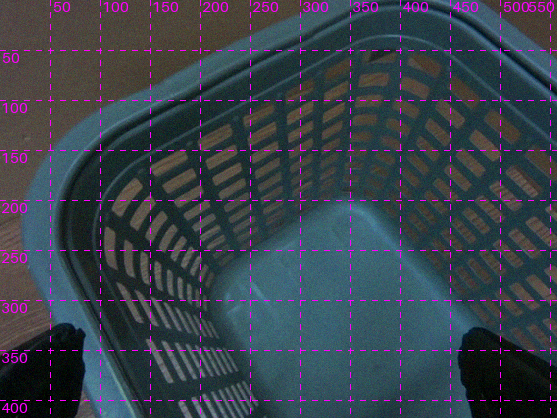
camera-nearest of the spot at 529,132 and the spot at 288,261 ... spot at 529,132
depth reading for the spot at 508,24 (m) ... 0.202
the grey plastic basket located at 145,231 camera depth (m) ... 0.247
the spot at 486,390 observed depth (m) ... 0.084
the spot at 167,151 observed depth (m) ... 0.214
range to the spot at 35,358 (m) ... 0.077
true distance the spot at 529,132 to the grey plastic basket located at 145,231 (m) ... 0.241
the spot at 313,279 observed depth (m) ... 0.414
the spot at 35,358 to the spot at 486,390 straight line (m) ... 0.097
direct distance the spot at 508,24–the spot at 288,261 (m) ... 0.294
